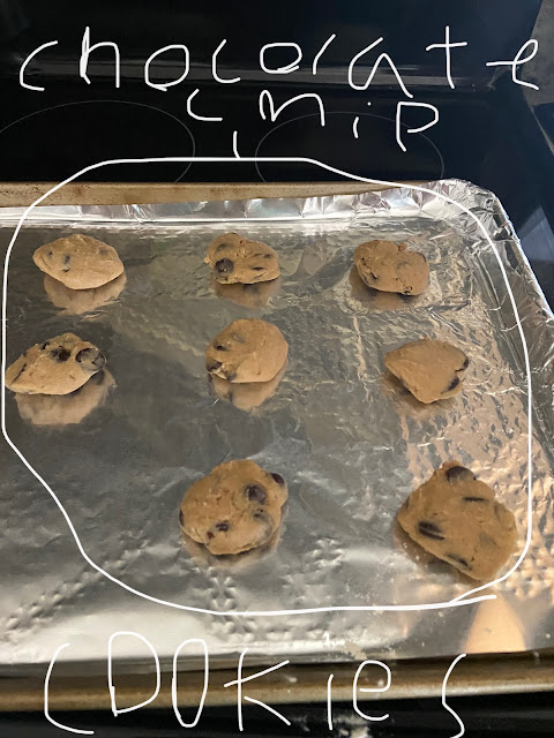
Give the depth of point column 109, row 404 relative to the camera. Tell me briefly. Estimated at 44.3 centimetres.
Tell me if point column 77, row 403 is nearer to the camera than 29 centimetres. No.
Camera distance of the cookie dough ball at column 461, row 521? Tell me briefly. Looks like 39.0 centimetres.
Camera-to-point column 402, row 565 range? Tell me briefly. 39.8 centimetres, roughly.
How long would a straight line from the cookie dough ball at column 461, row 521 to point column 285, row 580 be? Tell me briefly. 7.3 centimetres or so.
